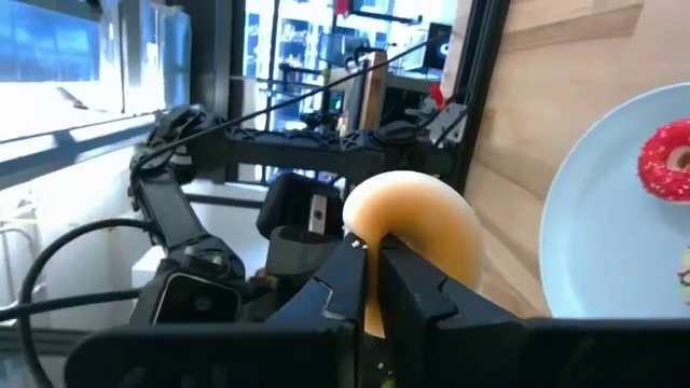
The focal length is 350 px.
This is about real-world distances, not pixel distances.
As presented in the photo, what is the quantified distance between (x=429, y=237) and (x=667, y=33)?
0.869 feet

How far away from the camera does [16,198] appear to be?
7.396ft

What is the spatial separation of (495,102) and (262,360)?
0.476 metres

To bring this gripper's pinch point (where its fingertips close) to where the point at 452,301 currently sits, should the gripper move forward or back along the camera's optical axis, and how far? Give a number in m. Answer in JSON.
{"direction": "back", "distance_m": 0.044}

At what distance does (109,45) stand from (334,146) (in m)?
3.072

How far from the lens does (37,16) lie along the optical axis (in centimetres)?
203.8

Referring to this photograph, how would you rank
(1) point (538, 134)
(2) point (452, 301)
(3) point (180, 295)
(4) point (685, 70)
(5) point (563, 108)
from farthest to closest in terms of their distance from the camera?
(1) point (538, 134) > (5) point (563, 108) > (4) point (685, 70) > (3) point (180, 295) > (2) point (452, 301)

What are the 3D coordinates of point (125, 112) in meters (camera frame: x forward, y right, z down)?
(3.085, -1.908, -0.696)

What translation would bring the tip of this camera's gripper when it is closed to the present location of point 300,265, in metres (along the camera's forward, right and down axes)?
(0.075, -0.032, 0.020)

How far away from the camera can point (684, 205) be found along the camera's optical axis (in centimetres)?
20.6

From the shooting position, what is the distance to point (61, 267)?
2.610 metres

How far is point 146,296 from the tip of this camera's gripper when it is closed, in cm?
13.5

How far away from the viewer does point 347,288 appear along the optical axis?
7.0 centimetres

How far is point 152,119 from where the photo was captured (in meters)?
2.810

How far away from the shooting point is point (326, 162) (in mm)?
468

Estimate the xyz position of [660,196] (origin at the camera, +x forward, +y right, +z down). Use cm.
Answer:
(20.5, 18.8, 0.3)

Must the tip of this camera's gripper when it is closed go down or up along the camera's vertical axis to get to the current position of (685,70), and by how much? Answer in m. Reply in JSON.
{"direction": "up", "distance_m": 0.095}

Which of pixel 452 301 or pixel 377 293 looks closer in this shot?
pixel 452 301

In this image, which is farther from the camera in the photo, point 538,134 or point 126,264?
point 126,264

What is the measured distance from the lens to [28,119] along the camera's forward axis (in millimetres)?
2362

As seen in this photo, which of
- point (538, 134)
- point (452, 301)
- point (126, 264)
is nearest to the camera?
point (452, 301)

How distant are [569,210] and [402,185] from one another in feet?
0.826

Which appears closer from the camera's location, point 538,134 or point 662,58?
point 662,58

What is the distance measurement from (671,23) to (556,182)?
12.7cm

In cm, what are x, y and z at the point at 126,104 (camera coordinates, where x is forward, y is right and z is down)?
(306.3, -188.5, -76.7)

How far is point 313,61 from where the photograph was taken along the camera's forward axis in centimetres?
392.4

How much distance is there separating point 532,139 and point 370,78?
3.670 feet
